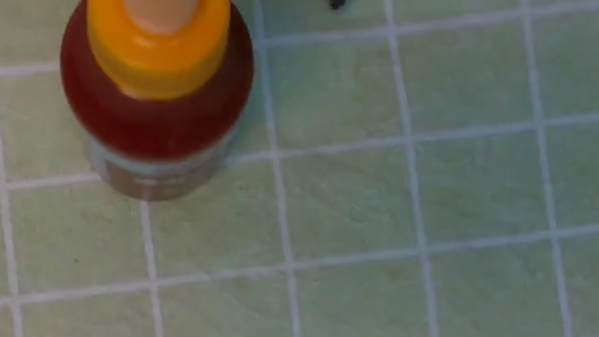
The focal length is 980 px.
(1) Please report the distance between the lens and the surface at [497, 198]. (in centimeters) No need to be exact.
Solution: It's 36 cm away.
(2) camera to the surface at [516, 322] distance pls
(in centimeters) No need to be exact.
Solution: Depth: 35 cm.
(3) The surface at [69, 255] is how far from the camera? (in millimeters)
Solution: I'd estimate 333 mm.
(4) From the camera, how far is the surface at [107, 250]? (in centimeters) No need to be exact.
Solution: It's 34 cm away.
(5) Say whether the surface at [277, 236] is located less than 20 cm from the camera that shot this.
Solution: no
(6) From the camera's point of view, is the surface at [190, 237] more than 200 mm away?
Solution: yes
